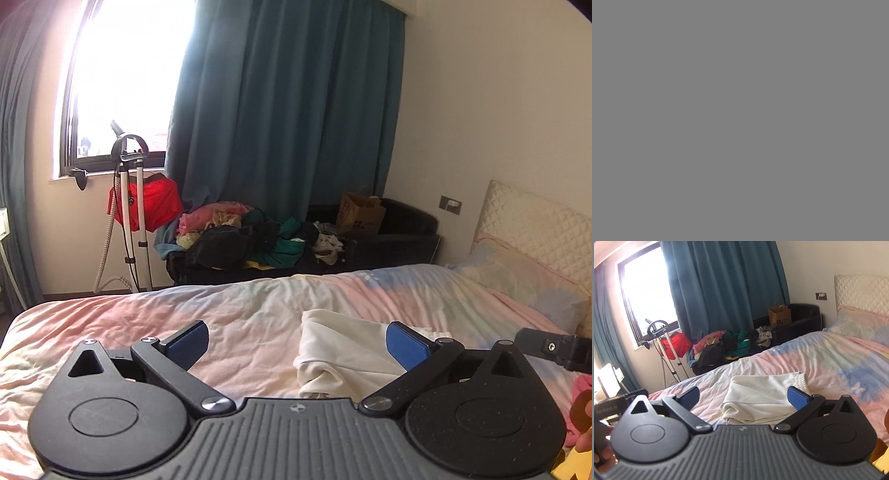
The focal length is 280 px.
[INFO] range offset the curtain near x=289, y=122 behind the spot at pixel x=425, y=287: 0.68m
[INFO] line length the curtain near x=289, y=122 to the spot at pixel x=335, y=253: 0.88m
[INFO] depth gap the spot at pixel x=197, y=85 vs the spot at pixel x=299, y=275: 0.37m
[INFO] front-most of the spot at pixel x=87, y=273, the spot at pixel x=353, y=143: the spot at pixel x=87, y=273
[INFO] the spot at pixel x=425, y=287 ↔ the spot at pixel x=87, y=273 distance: 1.98m
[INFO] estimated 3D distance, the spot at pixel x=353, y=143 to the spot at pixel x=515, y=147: 1.14m
